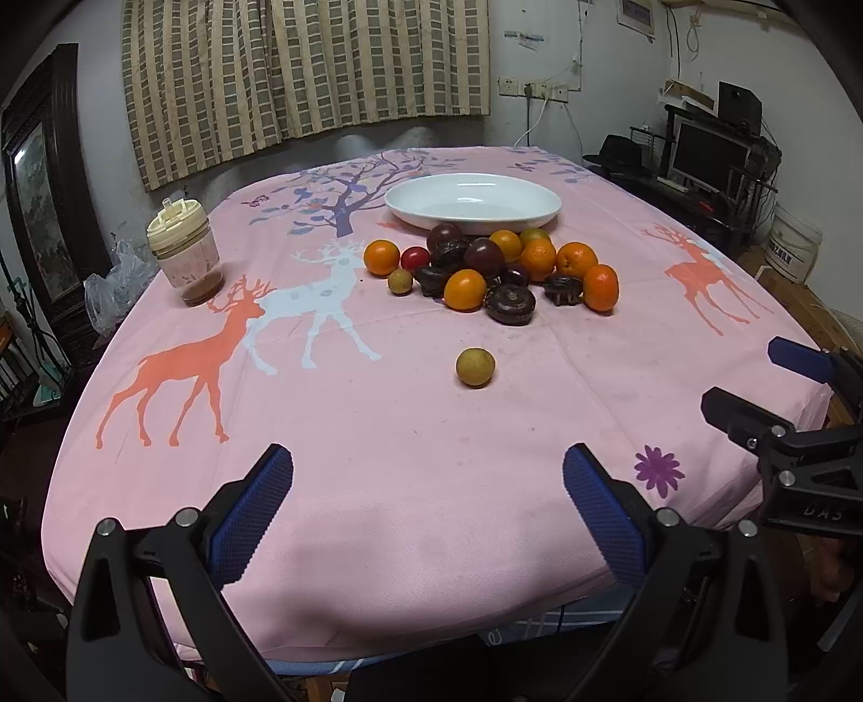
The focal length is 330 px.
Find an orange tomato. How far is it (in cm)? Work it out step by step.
Pixel: (465, 286)
Opposite edges: (444, 286), (485, 294)
Apparent size = √((485 - 444)² + (294 - 286)²) = 42 px
Physical size ≈ 3.5 cm
Distance = focal length · physical size / apparent size = 330 · 3.5 / 42 = 27.5 cm
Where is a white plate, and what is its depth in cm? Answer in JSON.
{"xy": [480, 203], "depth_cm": 48.3}
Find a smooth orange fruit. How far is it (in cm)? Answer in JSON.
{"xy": [600, 281], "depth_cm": 25.8}
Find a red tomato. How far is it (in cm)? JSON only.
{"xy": [415, 257], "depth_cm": 32.7}
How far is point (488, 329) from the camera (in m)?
0.266
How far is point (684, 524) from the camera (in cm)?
5.6
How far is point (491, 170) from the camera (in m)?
0.644
